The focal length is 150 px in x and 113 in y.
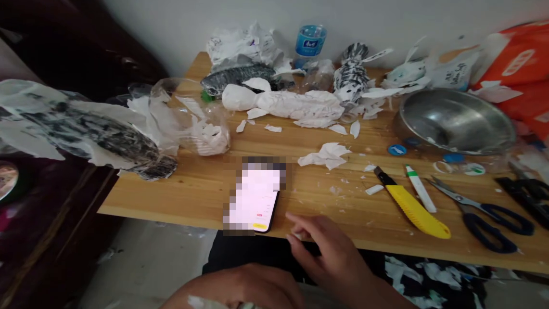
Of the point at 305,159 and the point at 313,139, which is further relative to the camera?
the point at 313,139

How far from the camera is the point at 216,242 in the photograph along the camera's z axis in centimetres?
36.2

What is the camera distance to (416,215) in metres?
0.261

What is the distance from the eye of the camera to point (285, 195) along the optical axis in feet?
0.916

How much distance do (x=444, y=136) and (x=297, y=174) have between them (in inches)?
13.77

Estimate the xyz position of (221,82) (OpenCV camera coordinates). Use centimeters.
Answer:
(-11.3, -20.2, 33.1)

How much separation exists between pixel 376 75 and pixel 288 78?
26.1 centimetres

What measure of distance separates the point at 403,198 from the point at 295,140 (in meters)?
0.235

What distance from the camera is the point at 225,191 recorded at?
0.242m

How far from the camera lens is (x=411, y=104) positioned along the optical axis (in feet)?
1.179

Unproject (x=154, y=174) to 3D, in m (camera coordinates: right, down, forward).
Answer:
(-0.213, 0.046, 0.255)

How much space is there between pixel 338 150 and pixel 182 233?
3.120 ft

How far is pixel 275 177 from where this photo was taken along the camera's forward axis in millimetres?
290

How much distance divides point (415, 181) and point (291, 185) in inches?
9.13

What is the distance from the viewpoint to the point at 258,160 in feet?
1.033

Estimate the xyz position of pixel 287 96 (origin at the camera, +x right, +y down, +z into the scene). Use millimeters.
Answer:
(24, -149, 306)

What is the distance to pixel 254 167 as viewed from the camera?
324mm

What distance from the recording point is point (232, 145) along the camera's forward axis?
1.047ft

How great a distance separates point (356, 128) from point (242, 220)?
1.115 feet

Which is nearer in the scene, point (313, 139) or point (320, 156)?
point (320, 156)
